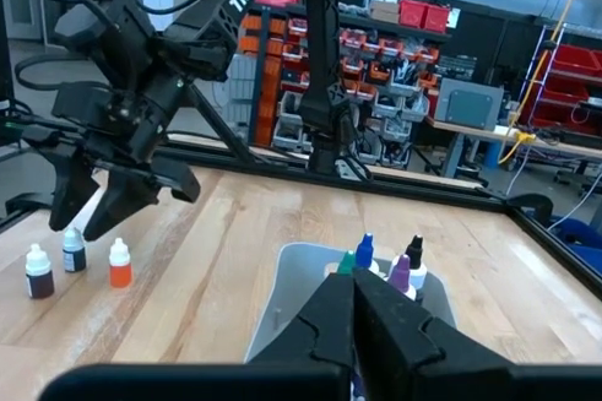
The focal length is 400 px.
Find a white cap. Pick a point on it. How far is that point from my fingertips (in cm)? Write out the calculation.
Where the fingertips would meet: at (351, 282), depth ≈ 10.9 cm
White cap: at (38, 265), depth ≈ 33.4 cm
Ahead = object depth - fingertip depth = 33.4 - 10.9 = 22.5 cm
Right of the fingertips ≈ -24.3 cm
Down from the fingertips ≈ 2.5 cm
Distance = sqrt(ahead^2 + right^2 + down^2) = sqrt(22.5^2 + (-24.3)^2 + 2.5^2) = 33.2 cm
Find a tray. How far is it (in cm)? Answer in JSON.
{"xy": [303, 256], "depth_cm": 33.6}
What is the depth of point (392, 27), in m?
2.05
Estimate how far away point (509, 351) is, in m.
0.39
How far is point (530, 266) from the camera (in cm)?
56.1
